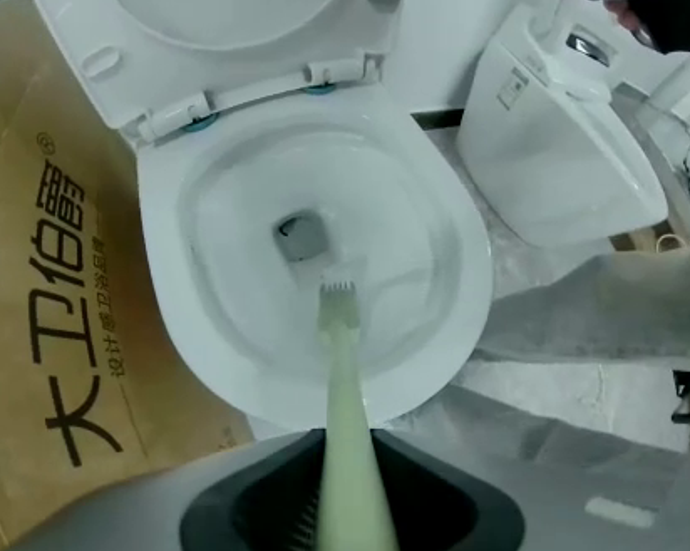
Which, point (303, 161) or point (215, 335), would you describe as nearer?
point (215, 335)

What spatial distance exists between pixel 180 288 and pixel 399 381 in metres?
0.219

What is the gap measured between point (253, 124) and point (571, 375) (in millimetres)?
1043

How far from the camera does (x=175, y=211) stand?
243mm

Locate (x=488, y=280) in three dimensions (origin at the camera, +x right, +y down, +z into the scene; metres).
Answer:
(0.148, 0.002, 0.243)

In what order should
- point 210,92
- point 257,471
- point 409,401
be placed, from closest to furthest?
point 257,471 → point 409,401 → point 210,92

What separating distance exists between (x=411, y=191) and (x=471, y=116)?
0.595m

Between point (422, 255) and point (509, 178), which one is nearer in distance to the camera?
point (422, 255)

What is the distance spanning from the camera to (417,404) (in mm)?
199

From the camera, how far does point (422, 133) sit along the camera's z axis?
1.012 feet

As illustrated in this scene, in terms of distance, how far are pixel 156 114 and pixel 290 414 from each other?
1.144 feet

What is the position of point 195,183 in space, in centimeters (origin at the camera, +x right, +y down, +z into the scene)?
(-17.9, -11.6, 27.8)

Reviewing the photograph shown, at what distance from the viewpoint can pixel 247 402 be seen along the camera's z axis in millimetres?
185

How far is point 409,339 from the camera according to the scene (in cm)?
26.4

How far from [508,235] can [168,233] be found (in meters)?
0.877

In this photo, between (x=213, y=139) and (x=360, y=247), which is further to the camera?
(x=360, y=247)

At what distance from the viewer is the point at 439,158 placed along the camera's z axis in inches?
11.64

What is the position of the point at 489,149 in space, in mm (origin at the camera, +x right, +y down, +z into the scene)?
(423, -384, 673)

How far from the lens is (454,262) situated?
0.264 m

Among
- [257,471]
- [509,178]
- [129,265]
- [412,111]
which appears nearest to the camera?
[257,471]

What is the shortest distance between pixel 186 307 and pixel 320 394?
14.4 centimetres

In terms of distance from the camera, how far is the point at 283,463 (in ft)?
0.213

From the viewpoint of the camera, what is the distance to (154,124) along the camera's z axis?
0.776 feet
